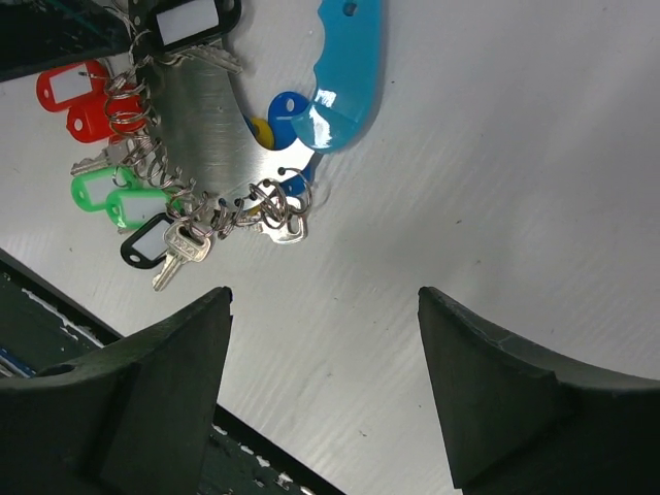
lateral correction for the black tag at x=144, y=239 - Left
axial distance tip to the black tag at x=144, y=239 - 6.6 centimeters
